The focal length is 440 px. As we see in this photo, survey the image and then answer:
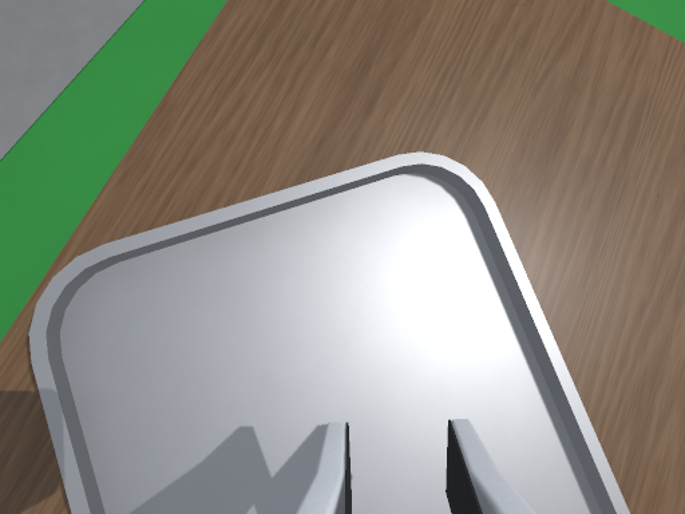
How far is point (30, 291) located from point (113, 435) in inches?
2.44

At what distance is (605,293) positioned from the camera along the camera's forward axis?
0.196 m

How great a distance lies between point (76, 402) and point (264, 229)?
9.0 cm

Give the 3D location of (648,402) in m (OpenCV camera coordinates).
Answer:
(0.131, 0.062, 0.189)

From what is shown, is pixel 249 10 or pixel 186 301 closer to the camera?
pixel 186 301

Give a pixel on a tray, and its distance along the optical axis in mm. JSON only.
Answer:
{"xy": [305, 341], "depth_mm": 170}

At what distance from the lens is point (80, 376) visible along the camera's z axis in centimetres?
15.7

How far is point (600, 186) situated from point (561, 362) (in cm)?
8.8

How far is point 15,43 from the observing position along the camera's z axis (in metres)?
1.061

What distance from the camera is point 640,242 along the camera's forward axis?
20.4 centimetres

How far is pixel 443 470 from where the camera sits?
168 mm

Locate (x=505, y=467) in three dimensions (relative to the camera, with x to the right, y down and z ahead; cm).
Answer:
(6.3, 8.2, 17.2)

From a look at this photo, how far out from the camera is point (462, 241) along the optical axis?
18.8cm

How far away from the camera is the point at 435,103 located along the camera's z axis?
20.2cm

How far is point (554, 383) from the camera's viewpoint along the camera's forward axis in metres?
0.176

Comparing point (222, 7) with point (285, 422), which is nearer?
point (285, 422)

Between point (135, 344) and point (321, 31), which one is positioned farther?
point (321, 31)

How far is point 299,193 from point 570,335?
0.428ft
